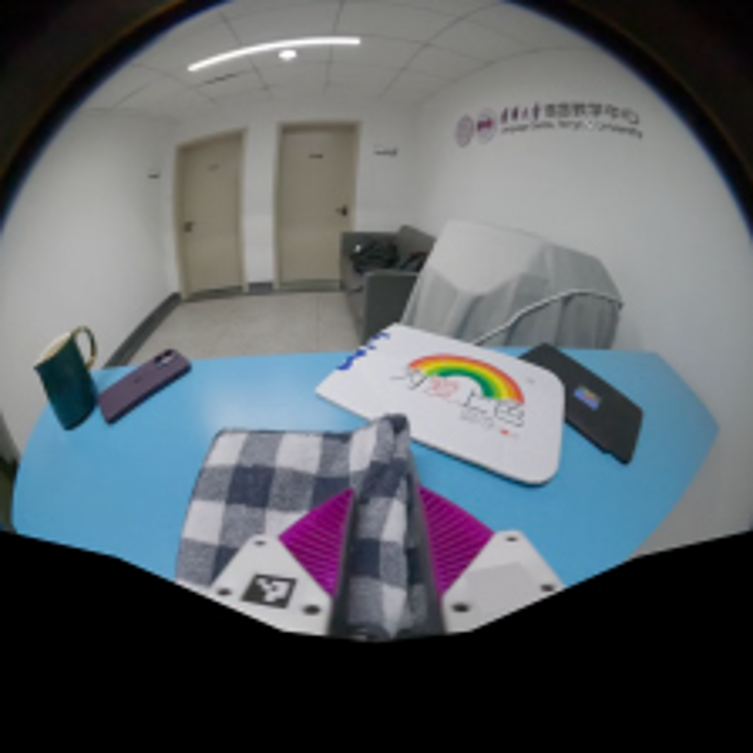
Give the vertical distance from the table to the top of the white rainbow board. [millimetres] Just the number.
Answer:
20
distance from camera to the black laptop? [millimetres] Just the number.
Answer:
350
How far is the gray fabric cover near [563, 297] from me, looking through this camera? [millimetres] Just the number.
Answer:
659
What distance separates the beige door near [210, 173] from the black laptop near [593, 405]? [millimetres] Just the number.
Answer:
3968
